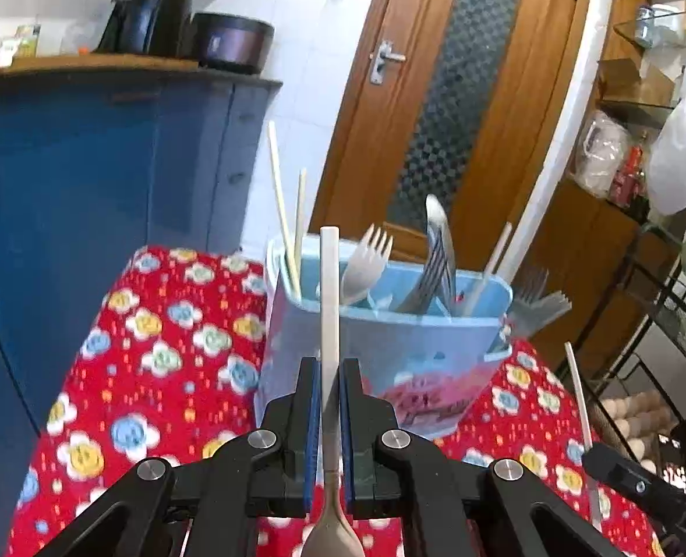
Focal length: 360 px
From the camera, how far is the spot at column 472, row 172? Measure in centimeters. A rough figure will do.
Roughly 137 cm from the viewpoint.
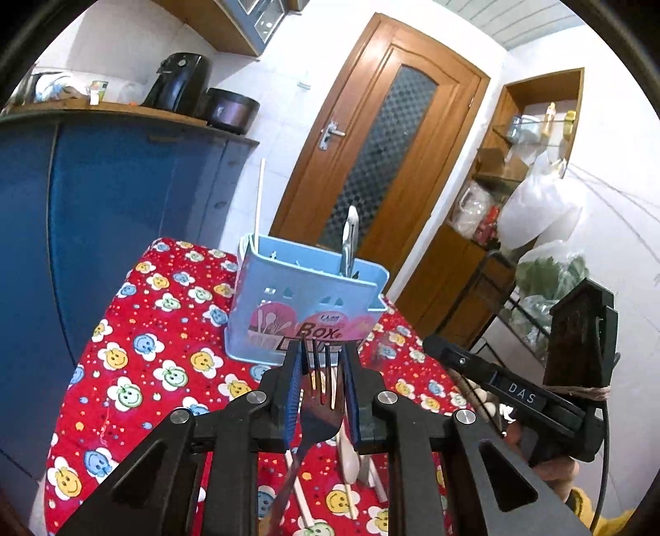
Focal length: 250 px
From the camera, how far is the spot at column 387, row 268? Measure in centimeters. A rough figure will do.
Roughly 165 cm from the viewpoint.
